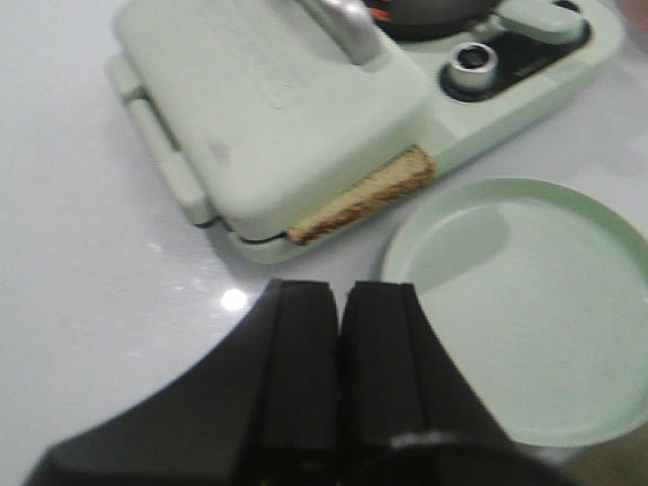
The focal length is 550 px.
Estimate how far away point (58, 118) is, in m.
0.554
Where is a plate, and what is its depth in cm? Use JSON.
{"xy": [551, 305], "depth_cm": 37.0}
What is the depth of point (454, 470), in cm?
6.3
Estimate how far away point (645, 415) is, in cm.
30.9
